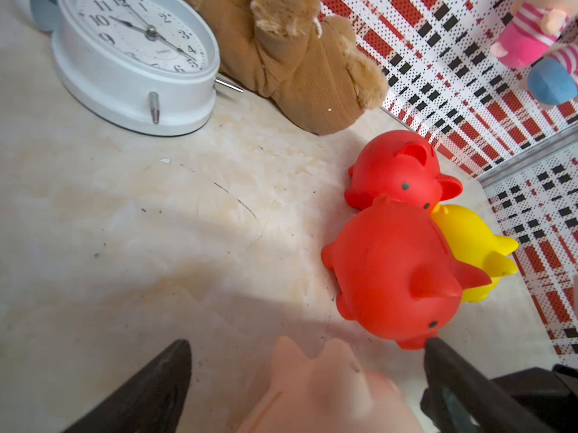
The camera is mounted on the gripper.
<question>Give me the range from the camera to the spot at (140, 300). Tell me briefly.</question>
<answer>It's 16.2 cm away.</answer>
<question>Order the spot at (494, 337) and the spot at (68, 368) by distance to the camera: which is closest? Tell me briefly.</question>
<answer>Pretty sure it's the spot at (68, 368).</answer>
<question>What's the depth to the spot at (175, 112)? Tell me briefly.</question>
<answer>The camera is 20.7 cm from the spot at (175, 112).</answer>
<question>Can you tell how far the spot at (573, 382) is from the camera? Tell me briefly.</question>
<answer>The spot at (573, 382) sits about 13.7 cm away.</answer>
<question>how far away is the spot at (270, 123) from the camera in this shot
Tell me briefly.</question>
<answer>Depth: 30.1 cm.</answer>
<question>How far is it from the spot at (140, 300) over to the spot at (540, 21)? Tell me briefly.</question>
<answer>It's about 60.6 cm.</answer>
<question>Camera-to-spot at (540, 21) range? Tell me briefly.</question>
<answer>The camera is 34.0 cm from the spot at (540, 21).</answer>
<question>Could you work out the distance between the spot at (270, 123) and the spot at (494, 337)? Tell me briefly.</question>
<answer>46.2 cm</answer>
